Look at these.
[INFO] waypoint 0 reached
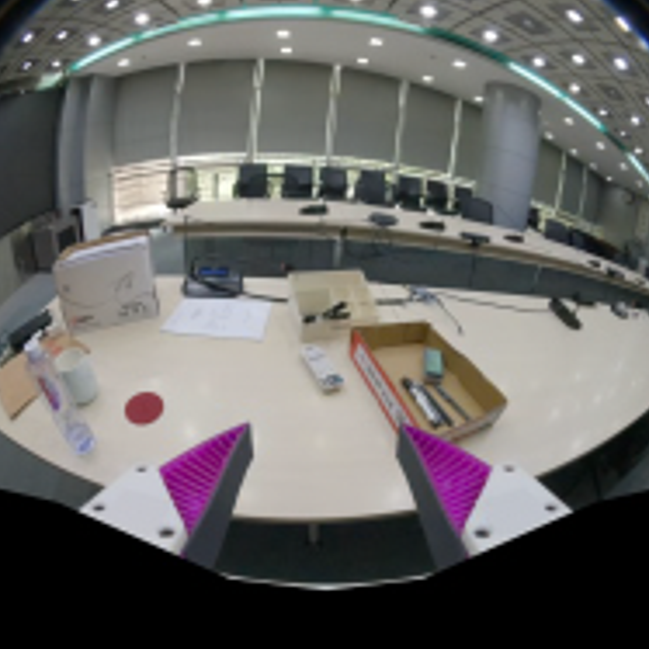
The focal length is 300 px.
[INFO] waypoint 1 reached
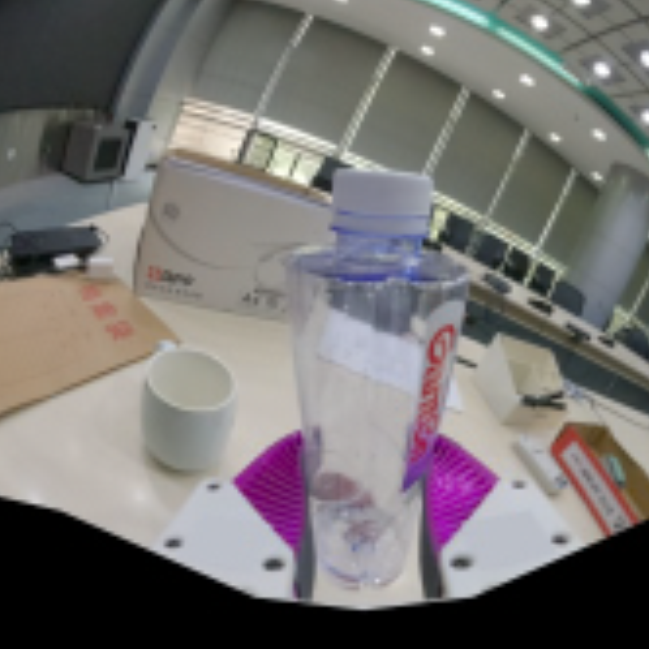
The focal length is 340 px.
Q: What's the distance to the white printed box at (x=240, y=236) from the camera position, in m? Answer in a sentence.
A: Along the camera's viewing axis, the white printed box at (x=240, y=236) is 0.50 m out.
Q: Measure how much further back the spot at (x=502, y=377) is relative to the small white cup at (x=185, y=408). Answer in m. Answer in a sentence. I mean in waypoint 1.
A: From the camera, the spot at (x=502, y=377) is more distant than the small white cup at (x=185, y=408) by 0.37 m.
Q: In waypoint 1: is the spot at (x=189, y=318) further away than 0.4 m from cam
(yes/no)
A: Yes.
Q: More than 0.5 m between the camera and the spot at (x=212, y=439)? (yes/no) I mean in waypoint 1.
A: No.
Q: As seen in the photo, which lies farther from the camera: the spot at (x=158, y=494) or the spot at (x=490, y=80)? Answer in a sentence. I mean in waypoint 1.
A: Between the spot at (x=490, y=80) and the spot at (x=158, y=494), the one that lies farther from the camera is the spot at (x=490, y=80).
